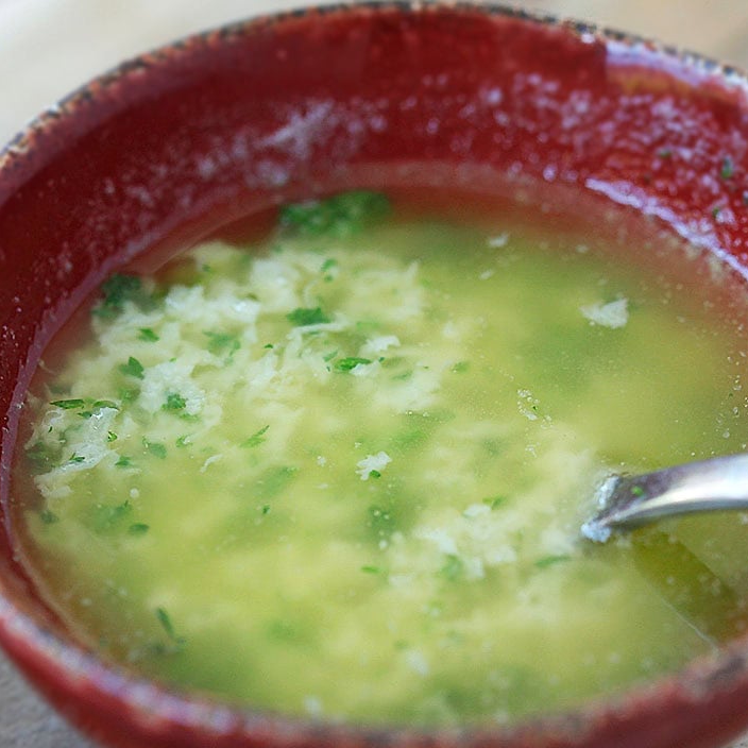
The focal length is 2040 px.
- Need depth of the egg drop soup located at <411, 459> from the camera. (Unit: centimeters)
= 24.4
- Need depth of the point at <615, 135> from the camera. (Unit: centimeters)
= 27.0
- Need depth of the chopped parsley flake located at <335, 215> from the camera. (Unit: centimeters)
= 27.7
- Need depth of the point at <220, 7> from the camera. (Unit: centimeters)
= 32.5
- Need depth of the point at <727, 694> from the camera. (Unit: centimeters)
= 19.9
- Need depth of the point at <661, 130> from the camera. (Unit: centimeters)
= 26.5
